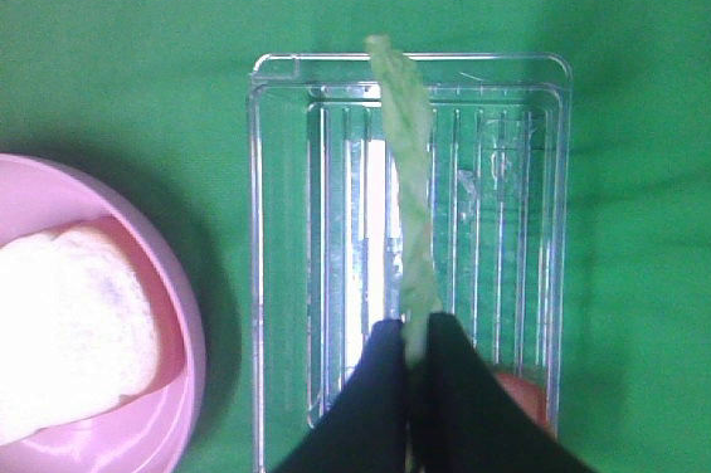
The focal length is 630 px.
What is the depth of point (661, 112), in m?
0.279
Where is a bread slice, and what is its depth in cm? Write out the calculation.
Pixel: (79, 339)
Edges: (79, 225), (79, 419)
Apparent span = 419 - 225 = 194 px
True span ≈ 10.4 cm
Distance = focal length × true span / apparent span = 630 × 10.4 / 194 = 33.8 cm
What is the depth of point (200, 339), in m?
0.319
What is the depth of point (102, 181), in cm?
34.4
